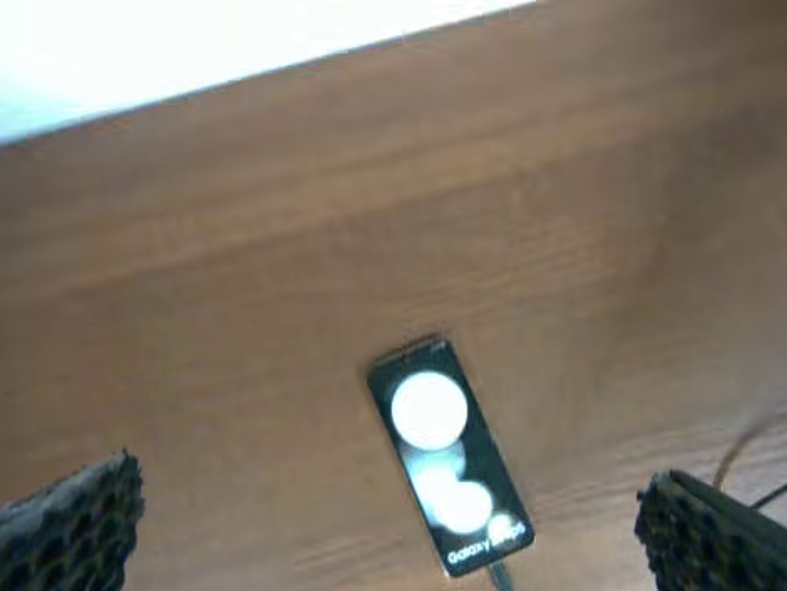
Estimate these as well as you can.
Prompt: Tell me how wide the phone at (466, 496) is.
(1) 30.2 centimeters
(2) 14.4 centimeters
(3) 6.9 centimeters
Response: (3)

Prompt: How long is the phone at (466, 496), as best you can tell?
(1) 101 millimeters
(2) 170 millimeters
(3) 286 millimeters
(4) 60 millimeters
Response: (2)

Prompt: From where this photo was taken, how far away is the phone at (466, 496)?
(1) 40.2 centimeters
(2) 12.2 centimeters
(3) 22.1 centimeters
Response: (1)

